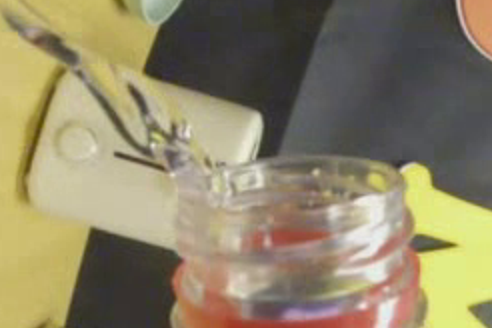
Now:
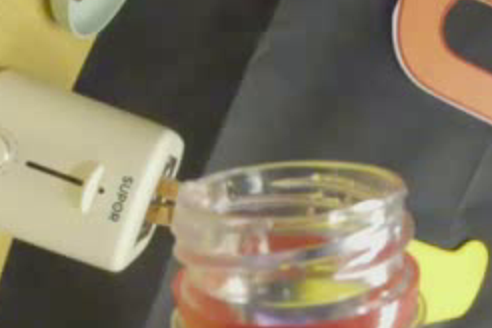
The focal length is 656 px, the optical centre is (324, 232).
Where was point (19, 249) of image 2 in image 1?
[100, 241]
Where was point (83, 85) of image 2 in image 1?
[154, 70]
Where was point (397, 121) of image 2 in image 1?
[466, 91]
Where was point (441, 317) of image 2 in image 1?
out of view
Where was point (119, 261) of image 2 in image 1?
hidden
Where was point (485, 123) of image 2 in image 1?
out of view
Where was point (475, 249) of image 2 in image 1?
out of view
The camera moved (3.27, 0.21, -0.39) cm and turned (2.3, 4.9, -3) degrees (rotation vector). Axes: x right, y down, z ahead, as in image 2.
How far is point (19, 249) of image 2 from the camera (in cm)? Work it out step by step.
Same point in image 1: (100, 241)
Lens distortion: too large to triangulate
Depth by eye ≈ 74.0 cm
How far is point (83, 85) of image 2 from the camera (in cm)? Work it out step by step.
Same point in image 1: (154, 70)
Lens distortion: too large to triangulate
Depth by eye ≈ 75.7 cm
